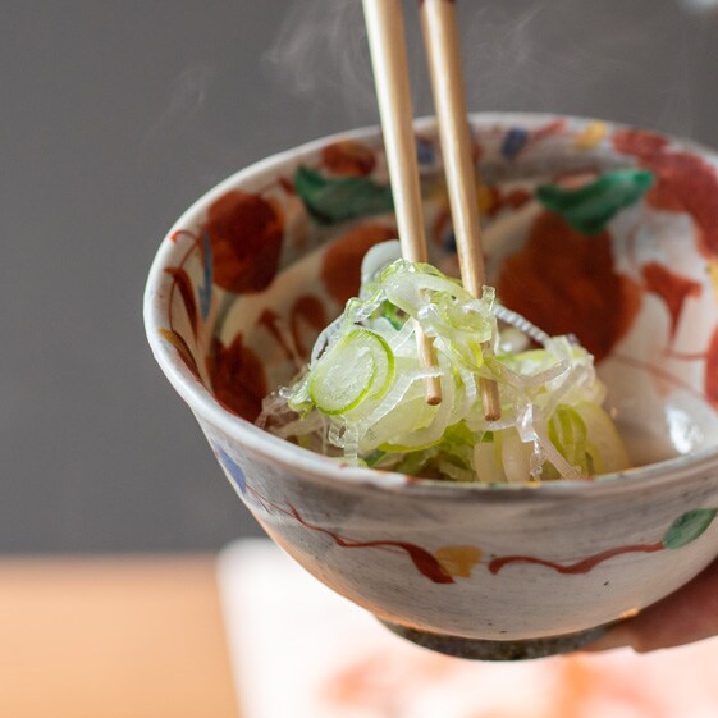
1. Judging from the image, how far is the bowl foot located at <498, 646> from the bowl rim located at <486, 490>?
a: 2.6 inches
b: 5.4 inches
a
